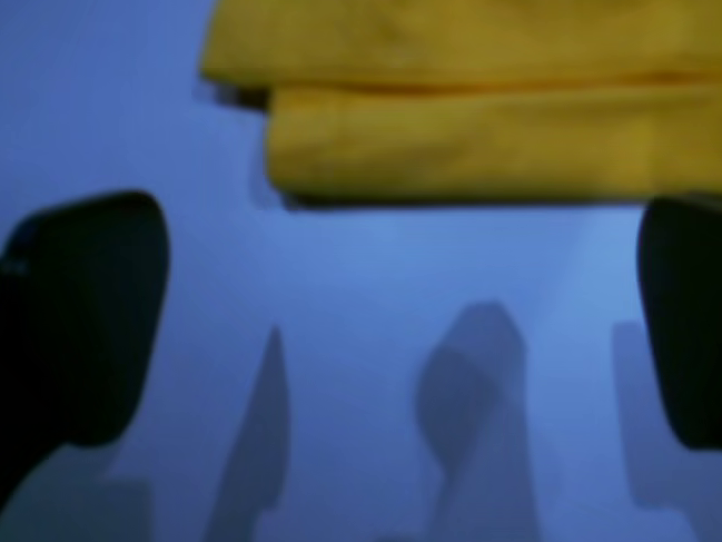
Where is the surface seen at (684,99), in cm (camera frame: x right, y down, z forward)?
(9.2, -4.9, 16.3)

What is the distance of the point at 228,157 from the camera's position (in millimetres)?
184

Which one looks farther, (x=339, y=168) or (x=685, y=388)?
(x=339, y=168)

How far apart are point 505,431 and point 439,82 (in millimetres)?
100

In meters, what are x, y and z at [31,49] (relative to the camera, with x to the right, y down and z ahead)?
(-0.102, -0.069, 0.196)

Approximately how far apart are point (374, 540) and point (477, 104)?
124 mm

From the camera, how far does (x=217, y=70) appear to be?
0.182m

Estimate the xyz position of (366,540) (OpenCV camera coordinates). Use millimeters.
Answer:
(2, 72, 164)

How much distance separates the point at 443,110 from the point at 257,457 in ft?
0.363

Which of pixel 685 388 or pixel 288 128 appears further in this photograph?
pixel 288 128

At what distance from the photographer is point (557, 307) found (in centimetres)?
16.6

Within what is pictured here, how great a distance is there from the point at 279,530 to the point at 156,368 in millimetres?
56

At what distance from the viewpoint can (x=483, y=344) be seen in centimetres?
16.8

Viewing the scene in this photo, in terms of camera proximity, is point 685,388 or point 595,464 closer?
point 685,388

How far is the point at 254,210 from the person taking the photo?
18.2 centimetres

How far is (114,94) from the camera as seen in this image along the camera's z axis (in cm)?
19.1

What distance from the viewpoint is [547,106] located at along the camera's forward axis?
16.8 cm

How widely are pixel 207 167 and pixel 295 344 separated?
59mm

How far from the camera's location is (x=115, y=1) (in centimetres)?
19.5

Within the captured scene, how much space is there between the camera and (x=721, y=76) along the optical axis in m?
0.163
